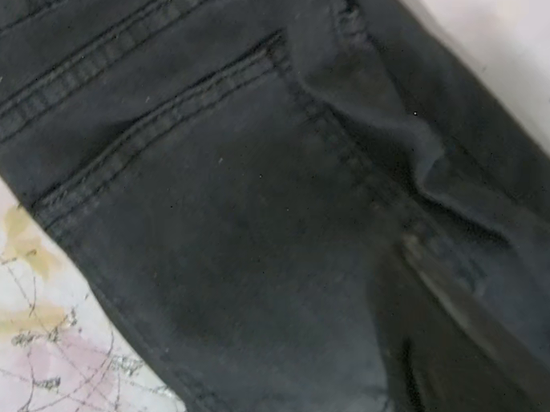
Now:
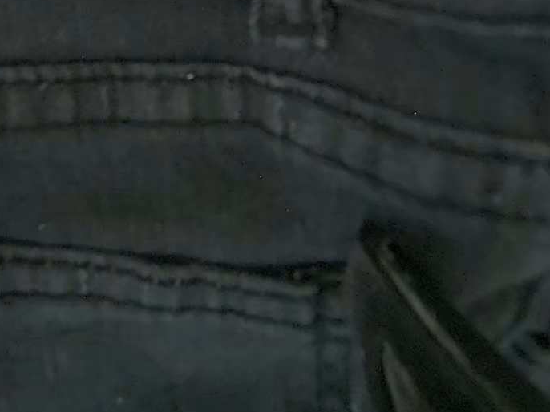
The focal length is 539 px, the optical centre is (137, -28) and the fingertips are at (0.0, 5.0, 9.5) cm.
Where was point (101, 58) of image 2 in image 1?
[132, 12]
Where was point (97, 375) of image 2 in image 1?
[205, 154]
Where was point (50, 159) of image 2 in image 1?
[136, 67]
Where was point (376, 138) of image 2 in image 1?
out of view
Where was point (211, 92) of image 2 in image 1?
out of view
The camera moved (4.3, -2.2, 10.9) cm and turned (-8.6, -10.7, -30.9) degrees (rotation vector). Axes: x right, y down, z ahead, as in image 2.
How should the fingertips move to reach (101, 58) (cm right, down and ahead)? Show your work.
Same point in image 1: (132, 12)
Lens distortion: small
With the camera's turn undone = (132, 12) rotated by (8.6, 10.7, 30.9) degrees = (230, -47)
Parallax in x = 230 - 101 = 129 px
Pixels from centre = 230 - 137 = 93 px
Depth = (focal length × move right - pixels from centre × move ahead) / parallax = (539 × 4.3 - 93 × 10.9) / 129 = (2317.7 - 1013.7) / 129 = 1304 / 129 = 10.1 cm
Right of the camera = (x - centre x) × depth / focal length = (101 - 137) × 10.1 / 539 = -0.7 cm
Down from the camera = (y - centre y) × depth / focal length = (58 - (-28)) × 10.1 / 539 = 1.6 cm
From the fingertips = (right, down, depth) - fingertips = (-0.7, 1.6, 10.1) - (0.0, 5.0, 9.5) = (-0.7, -3.4, 0.6) cm
Would the fingertips close on that exact spot? no
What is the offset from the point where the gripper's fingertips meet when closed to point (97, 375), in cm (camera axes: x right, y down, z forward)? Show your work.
Same point in image 1: (205, 154)
Lens distortion: small
With the camera's turn undone = (205, 154) rotated by (8.6, 10.7, 30.9) degrees = (219, 109)
Parallax in y = 109 - 375 = -266 px
Pixels from centre = 109 - (-28) = 137 px
Depth = (focal length × move down - pixels from centre × move ahead) / parallax = (539 × (-2.2) - 137 × 10.9) / (-266) = (-1185.8 - 1493.3) / (-266) = -2679.1 / (-266) = 10.1 cm
Right of the camera ≈ -0.8 cm
Down from the camera ≈ 7.1 cm
From the fingertips = (right, down, depth) - fingertips = (-0.8, 7.1, 10.1) - (0.0, 5.0, 9.5) = (-0.8, 2.1, 0.6) cm
Would the fingertips close on that exact spot? no
